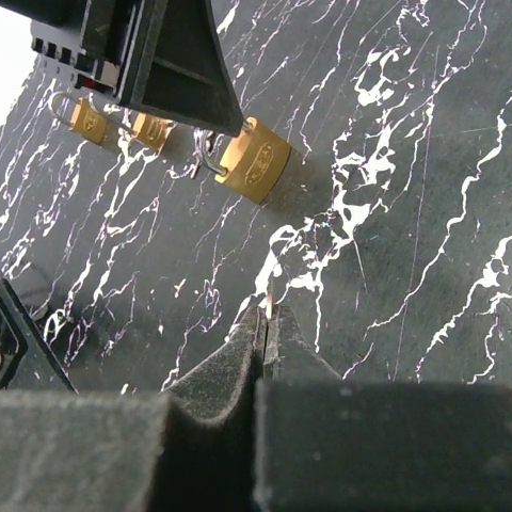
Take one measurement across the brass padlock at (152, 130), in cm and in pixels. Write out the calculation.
True size ≈ 3.0 cm
Edge pixels: (135, 122), (166, 137)
Size in the image = sqrt((166 - 135)^2 + (137 - 122)^2) = 34 px
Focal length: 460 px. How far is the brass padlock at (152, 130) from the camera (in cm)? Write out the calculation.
Distance from the camera = focal length * true size / size in the image = 460 * 3.0 / 34 = 40.6 cm
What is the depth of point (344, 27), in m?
0.33
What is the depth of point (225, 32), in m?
0.41
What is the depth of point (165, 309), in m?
0.36
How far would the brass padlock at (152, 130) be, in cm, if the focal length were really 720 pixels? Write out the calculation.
Distance from the camera = focal length * true size / size in the image = 720 * 3.0 / 34 = 63.5 cm
